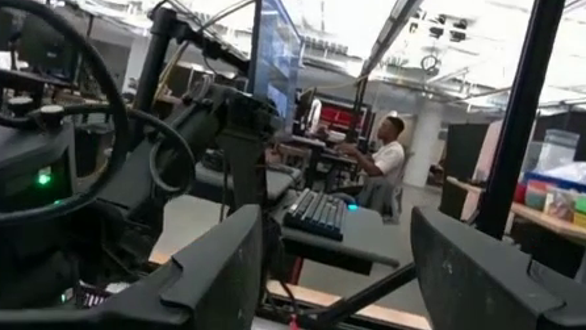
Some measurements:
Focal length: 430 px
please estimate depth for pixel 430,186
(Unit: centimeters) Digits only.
525.2
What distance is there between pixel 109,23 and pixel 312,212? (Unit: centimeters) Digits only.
501.4
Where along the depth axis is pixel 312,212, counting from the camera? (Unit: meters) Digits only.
1.158
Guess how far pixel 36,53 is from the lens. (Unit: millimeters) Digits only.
3858
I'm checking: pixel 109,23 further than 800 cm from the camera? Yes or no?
No
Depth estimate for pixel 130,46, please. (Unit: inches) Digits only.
208.1
